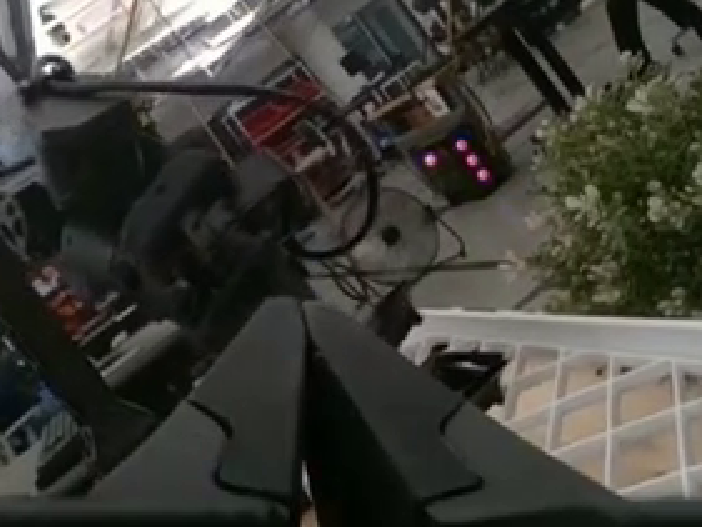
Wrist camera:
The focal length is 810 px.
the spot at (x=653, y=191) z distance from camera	16 inches
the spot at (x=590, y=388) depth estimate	14 inches
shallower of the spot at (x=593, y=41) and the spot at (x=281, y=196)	the spot at (x=281, y=196)
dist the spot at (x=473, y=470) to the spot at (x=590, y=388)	12 inches
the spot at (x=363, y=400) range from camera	3 inches
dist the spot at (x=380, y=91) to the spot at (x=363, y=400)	168 inches
